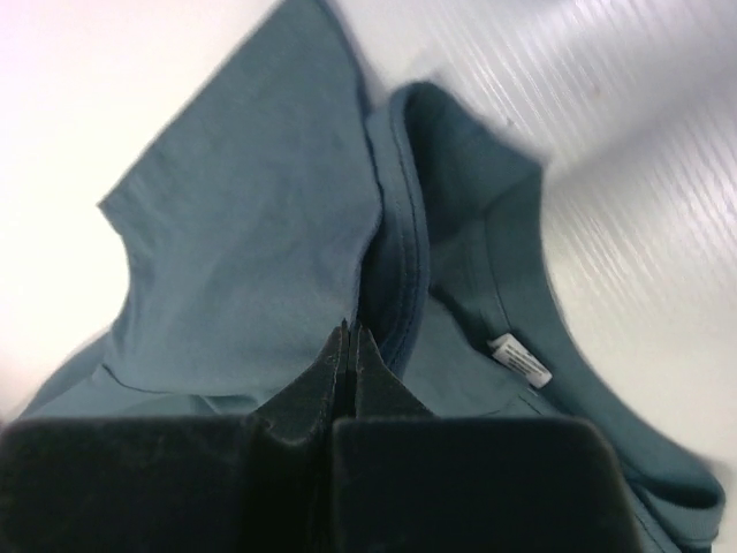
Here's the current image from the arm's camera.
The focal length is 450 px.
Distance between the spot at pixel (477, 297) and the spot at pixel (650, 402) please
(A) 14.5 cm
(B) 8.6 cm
B
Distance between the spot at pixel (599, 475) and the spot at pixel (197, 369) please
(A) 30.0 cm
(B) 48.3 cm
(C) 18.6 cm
A
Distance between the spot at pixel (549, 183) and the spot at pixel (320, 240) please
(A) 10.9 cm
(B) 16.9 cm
A
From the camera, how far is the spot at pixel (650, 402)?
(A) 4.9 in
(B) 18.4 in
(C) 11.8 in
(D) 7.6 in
D
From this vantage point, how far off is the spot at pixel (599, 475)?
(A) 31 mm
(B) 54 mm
A
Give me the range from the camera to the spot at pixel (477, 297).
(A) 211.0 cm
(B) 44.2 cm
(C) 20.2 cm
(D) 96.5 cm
C
